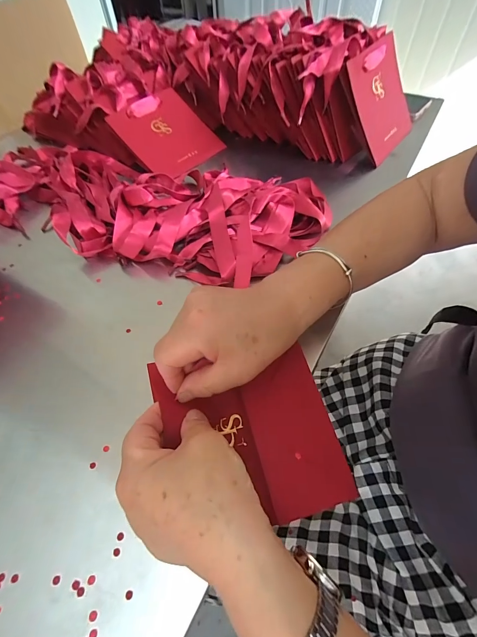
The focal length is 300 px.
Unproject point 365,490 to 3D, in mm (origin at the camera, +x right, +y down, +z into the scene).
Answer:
(155, 211, 370)

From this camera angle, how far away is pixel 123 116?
0.48 metres

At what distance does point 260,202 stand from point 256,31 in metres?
0.30

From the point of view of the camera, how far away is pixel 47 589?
0.19m

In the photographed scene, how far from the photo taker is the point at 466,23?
1.47m

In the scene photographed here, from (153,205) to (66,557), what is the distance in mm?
365

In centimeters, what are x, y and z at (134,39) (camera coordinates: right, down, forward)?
(-20.3, -53.8, 58.8)

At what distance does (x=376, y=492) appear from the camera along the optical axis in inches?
14.40

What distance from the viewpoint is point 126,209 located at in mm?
381

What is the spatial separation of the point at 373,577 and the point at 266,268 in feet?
1.19

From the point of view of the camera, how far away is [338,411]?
0.45 m

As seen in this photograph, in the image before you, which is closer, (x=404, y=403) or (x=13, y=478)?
(x=13, y=478)

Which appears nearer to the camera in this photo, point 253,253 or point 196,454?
point 196,454

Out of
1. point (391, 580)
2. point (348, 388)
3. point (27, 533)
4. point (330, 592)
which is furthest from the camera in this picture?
point (348, 388)

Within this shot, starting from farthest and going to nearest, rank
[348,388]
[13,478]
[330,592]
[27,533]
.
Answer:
[348,388]
[13,478]
[27,533]
[330,592]

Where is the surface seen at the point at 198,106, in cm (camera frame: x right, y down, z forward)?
(-7.3, -37.9, 54.5)

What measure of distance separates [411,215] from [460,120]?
1900 mm

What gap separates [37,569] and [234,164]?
1.805 feet

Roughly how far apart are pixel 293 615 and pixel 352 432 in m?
0.31

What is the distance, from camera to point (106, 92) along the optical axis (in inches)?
18.98

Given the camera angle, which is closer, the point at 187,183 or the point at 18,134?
the point at 187,183

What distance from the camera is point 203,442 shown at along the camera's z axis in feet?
0.58

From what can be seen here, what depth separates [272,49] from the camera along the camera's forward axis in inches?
17.93
